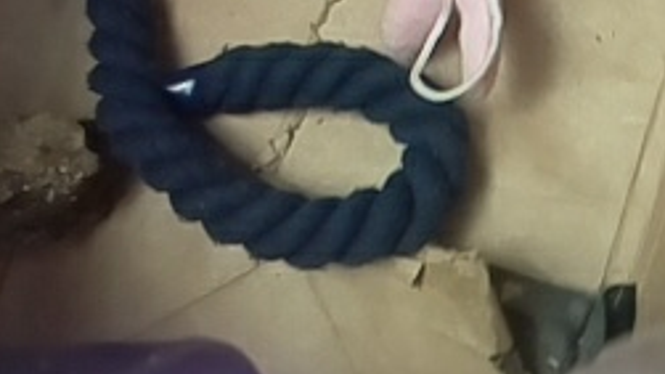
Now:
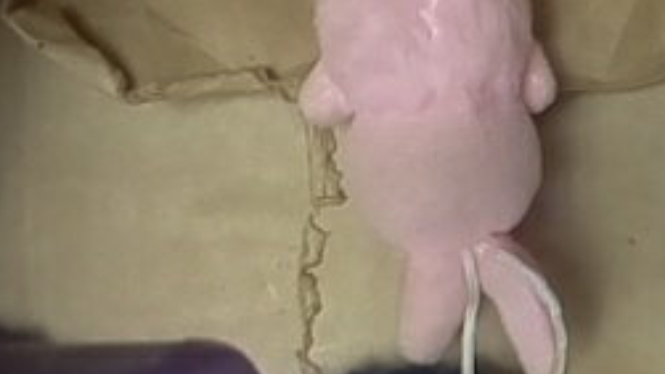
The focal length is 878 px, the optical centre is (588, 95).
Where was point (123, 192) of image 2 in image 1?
out of view
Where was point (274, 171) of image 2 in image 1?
out of view
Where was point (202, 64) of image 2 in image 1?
out of view
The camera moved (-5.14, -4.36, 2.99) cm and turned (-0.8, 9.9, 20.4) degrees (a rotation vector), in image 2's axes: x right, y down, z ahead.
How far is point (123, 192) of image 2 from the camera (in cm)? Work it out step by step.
Match in image 1: out of view, so can't triangulate
Depth ≈ 18.5 cm
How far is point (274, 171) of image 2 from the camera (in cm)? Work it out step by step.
Match in image 1: out of view, so can't triangulate
Depth ≈ 18.9 cm
